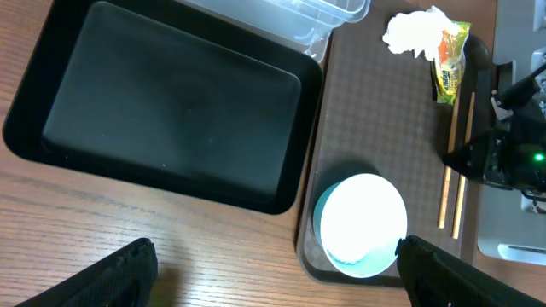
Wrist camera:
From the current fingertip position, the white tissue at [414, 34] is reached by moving 20.0 centimetres right, 5.2 centimetres up and 36.1 centimetres forward.
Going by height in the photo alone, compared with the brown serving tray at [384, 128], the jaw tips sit lower.
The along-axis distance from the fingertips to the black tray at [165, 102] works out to 22.7 centimetres.
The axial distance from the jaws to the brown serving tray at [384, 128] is 30.1 centimetres.
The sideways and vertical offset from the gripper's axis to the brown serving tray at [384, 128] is 15.6 centimetres right and 6.9 centimetres down.
